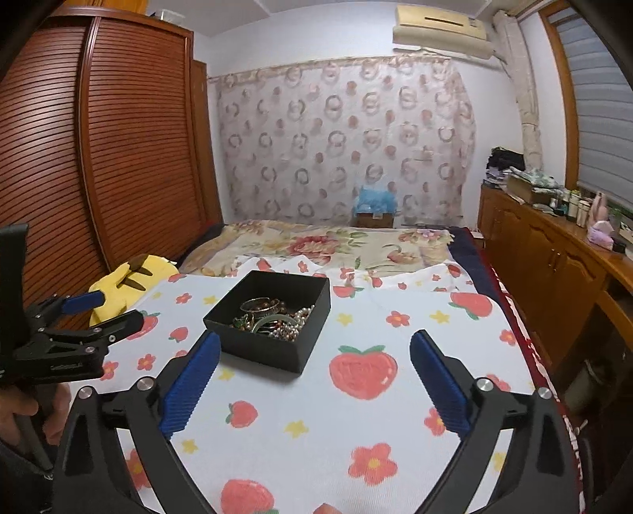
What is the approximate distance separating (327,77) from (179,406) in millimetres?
2274

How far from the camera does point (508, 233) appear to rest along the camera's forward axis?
1.341 meters

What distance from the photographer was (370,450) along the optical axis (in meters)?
0.175

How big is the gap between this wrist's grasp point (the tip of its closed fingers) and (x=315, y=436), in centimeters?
14.3

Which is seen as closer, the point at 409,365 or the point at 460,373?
the point at 460,373

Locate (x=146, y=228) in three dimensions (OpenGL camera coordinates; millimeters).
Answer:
(-782, 178, -923)

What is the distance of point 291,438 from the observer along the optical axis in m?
0.194

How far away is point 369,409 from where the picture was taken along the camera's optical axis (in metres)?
0.216

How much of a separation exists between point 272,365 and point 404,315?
0.200 meters

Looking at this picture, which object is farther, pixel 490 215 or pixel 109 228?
pixel 490 215

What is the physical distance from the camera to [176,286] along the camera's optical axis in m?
0.465

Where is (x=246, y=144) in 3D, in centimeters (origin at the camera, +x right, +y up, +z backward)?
(-65.1, 114.9, -202.6)

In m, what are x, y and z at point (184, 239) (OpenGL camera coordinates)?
(-0.723, 0.153, -1.200)

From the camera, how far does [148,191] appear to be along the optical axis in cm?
90.8

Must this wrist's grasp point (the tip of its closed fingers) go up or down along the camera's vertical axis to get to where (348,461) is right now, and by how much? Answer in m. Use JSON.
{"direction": "down", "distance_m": 0.140}

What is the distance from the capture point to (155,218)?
977mm

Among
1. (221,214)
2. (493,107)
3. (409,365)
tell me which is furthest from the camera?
(221,214)

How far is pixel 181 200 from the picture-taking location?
115.4 cm

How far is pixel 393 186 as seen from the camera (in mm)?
1970

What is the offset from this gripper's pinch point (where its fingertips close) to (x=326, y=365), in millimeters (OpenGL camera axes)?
(13, -82, -147)

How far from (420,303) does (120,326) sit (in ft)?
1.261

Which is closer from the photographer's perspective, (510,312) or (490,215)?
(510,312)

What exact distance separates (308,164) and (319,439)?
212.5cm

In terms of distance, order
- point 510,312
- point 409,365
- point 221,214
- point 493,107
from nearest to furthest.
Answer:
point 409,365 < point 510,312 < point 493,107 < point 221,214

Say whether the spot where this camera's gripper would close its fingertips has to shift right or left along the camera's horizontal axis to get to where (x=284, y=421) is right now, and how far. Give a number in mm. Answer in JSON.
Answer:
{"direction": "left", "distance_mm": 33}

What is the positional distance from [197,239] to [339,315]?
3.880ft

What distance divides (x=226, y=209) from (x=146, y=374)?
7.767 ft
